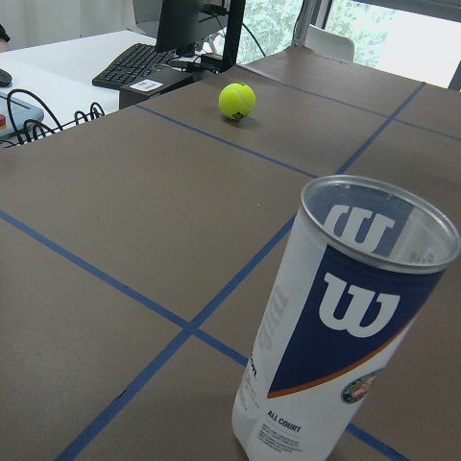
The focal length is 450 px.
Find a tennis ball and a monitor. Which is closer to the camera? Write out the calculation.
Tennis ball: pixel (236, 98), depth ≈ 76.4 cm
Monitor: pixel (187, 21), depth ≈ 107.4 cm
Comparison: 76.4 < 107.4
Closer: tennis ball
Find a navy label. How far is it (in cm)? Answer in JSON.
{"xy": [360, 304], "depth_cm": 21.5}
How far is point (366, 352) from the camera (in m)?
0.231
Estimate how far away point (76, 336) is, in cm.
37.9
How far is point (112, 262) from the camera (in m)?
0.455
